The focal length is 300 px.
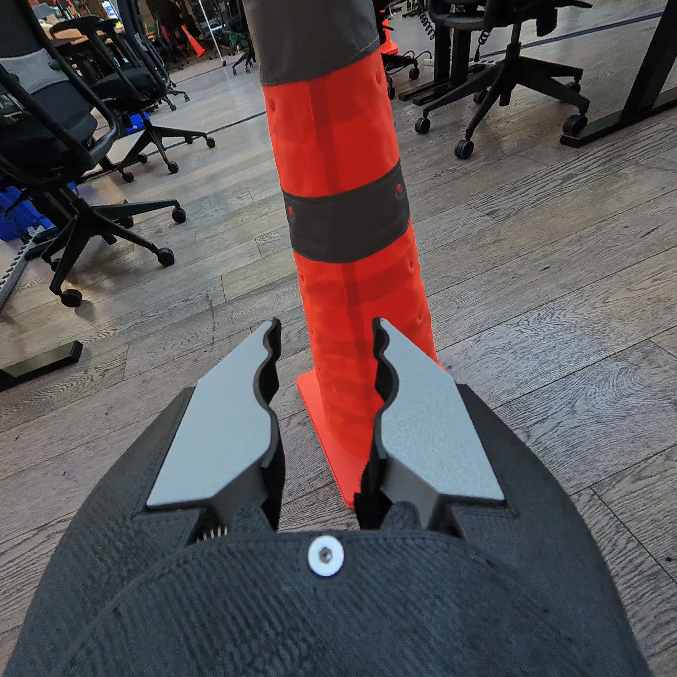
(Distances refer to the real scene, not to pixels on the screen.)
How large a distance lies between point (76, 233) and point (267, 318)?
3.158 ft

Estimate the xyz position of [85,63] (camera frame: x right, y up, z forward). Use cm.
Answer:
(-176.9, 191.8, 210.6)

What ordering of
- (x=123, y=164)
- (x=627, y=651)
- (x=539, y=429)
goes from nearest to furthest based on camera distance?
(x=627, y=651), (x=539, y=429), (x=123, y=164)

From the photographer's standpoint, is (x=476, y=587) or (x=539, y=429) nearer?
(x=476, y=587)

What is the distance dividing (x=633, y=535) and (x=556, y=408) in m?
0.198

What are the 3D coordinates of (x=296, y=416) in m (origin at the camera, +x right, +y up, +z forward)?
(-0.094, -0.171, 0.654)

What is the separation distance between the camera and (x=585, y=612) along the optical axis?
4.7 cm

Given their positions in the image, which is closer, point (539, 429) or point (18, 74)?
point (539, 429)

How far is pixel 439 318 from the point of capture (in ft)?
2.460

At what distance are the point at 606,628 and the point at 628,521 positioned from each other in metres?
0.584

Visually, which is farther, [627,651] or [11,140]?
[11,140]

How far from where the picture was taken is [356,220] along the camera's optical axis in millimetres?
252

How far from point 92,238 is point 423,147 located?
1745 millimetres

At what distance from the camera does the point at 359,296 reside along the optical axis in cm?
30.2

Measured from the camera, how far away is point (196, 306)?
1.000 m

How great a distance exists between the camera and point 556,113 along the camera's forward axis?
133.6 centimetres

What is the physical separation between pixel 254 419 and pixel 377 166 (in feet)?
0.735

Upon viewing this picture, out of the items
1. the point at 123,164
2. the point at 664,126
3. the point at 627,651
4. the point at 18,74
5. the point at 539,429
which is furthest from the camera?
the point at 123,164

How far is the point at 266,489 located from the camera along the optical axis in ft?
0.235

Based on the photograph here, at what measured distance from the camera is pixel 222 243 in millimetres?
1248

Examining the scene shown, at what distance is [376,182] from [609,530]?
56.7 cm

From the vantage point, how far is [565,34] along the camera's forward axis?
2084 mm

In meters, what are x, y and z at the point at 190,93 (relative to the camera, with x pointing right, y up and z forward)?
(-2.119, 3.489, 4.335)
